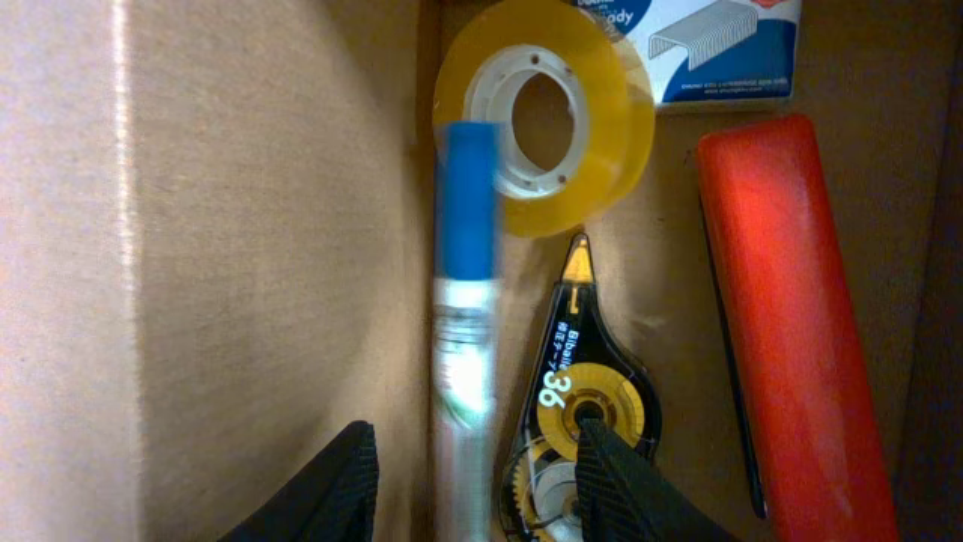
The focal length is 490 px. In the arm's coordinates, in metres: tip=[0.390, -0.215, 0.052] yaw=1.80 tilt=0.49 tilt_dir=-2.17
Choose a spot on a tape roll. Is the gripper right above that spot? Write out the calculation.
Tape roll: at (530, 38)
Where the gripper would land: (532, 377)
Error right in the image ≈ 0.001 m
Error up in the image ≈ 0.087 m
Image right, in the arm's axes = (cos(yaw), sin(yaw)) = (cos(1.80), sin(1.80)) = (-0.227, 0.974)
Image up, in the arm's axes = (-sin(yaw), cos(yaw)) = (-0.974, -0.227)
Move = error right × image right + error up × image up = 0.001 × (-0.227, 0.974) + 0.087 × (-0.974, -0.227) = (-0.085, -0.019) m
Target = tip + move = (0.390, -0.215) + (-0.085, -0.019) = (0.305, -0.234) m
Length of the move = √((-0.085)² + (-0.019)²) = 0.087 m
Lined up (within 0.02 m)? 0.087 ≥ 0.02, so no
